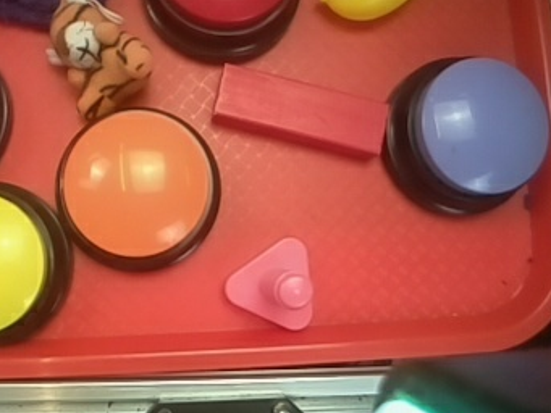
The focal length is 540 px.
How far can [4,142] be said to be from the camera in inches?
10.94

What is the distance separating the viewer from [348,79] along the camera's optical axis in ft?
1.04

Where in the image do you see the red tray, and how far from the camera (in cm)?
(399, 320), 31.0 cm

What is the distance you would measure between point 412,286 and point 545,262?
78mm

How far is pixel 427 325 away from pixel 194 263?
0.13 metres

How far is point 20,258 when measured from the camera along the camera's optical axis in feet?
0.82

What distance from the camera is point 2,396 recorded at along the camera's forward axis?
26.5 cm

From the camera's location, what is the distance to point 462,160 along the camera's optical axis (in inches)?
11.46

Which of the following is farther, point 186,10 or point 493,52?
point 493,52

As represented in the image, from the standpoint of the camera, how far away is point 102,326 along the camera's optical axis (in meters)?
0.28

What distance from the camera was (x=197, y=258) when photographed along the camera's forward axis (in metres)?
0.29

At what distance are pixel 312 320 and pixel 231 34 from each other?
16.1cm

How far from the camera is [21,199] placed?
0.864ft

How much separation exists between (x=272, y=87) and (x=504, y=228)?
0.16 m

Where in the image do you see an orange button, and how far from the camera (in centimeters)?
(141, 183), 26.0 centimeters

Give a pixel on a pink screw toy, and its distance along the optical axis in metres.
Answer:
(278, 284), 0.281 metres

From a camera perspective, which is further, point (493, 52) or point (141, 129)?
point (493, 52)

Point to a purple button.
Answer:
(475, 128)

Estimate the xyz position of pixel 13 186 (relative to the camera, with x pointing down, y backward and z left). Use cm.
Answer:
(-1.3, -27.5, 14.2)

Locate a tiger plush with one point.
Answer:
(99, 55)

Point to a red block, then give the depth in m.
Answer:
(298, 110), 0.298 m

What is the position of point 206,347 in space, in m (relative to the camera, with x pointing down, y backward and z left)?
(0.075, -0.279, 0.036)

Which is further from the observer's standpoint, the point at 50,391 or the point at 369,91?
the point at 369,91
